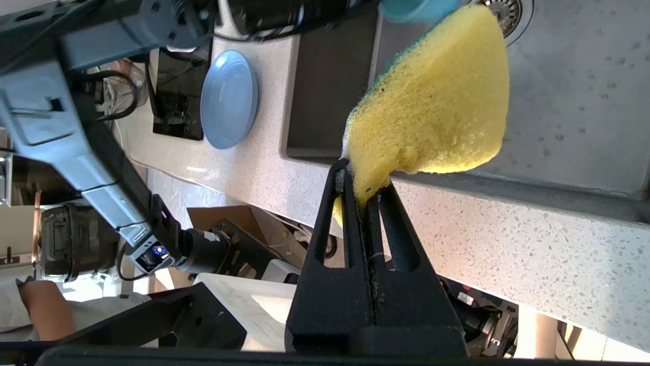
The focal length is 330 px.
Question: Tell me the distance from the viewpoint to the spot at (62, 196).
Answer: 122.3 cm

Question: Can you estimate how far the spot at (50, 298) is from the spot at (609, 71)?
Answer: 142.4 cm

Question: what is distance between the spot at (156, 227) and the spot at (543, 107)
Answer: 63.2 cm

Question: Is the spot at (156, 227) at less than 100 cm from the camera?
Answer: Yes

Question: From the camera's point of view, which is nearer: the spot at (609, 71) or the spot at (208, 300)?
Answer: The spot at (208, 300)

